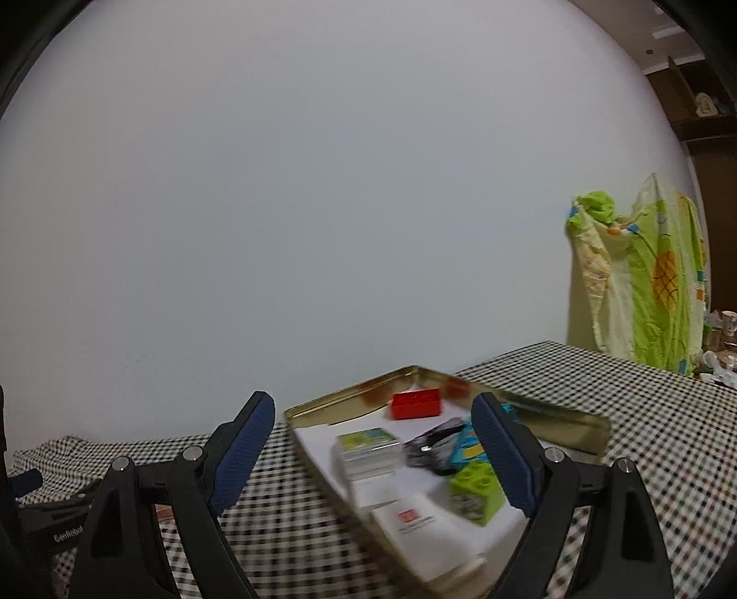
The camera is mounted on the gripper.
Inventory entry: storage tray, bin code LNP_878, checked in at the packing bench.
Which one is more in the foreground, the card deck seen at (369,449) or the red brick seen at (416,403)?
the card deck
Camera-to-green brick seen at (477,491) range? Roughly is fine.
14 cm
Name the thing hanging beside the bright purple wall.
The wall is plain white rather than purple, and a colourful patterned cloth, mostly green and yellow, hangs beside it.
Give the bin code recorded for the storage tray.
LNP_878
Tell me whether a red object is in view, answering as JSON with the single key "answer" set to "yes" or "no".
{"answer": "yes"}
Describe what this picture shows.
A gold-rimmed tray holding several small colourful items sits on a checked cloth in front of a white wall, with dark gripper fingers in the foreground and a patterned cloth hanging at the right.
what is distance of the gold tin tray seen at (560,418) to the camera
Roughly is fine.
19 cm
